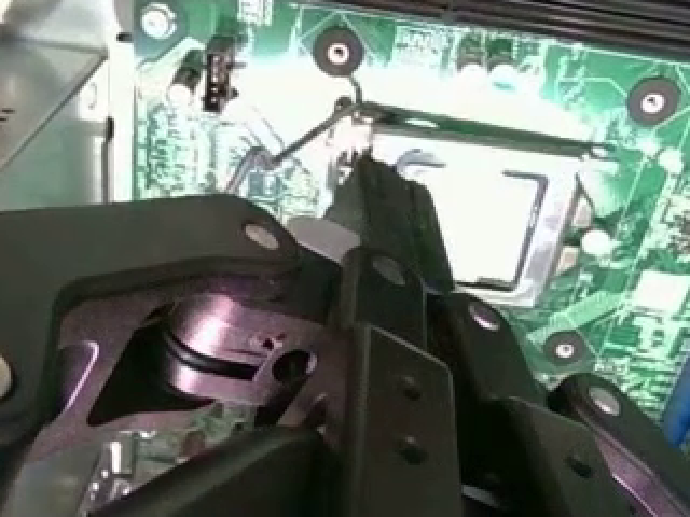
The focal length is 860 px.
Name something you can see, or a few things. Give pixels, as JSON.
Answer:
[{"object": "thin wire lever", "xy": [320, 130]}]

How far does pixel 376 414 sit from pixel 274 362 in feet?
0.106

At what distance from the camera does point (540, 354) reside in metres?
0.246

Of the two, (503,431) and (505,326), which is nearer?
(503,431)

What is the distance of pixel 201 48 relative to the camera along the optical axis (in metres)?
0.205

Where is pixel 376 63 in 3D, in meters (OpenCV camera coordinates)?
(0.007, -0.046, 0.204)

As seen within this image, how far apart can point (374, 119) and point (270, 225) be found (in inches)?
3.78

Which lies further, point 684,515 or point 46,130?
point 46,130

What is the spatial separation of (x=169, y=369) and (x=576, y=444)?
5.1cm

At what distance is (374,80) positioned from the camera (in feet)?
0.677

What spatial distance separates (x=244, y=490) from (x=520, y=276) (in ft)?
0.526

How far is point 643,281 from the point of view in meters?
0.230

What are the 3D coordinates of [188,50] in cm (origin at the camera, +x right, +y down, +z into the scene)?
(-3.8, -5.0, 20.6)

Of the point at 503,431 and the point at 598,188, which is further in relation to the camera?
the point at 598,188

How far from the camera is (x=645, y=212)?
21.9 centimetres

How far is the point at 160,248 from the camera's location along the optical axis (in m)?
0.099

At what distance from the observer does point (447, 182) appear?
21.2 centimetres

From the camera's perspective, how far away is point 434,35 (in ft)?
0.655
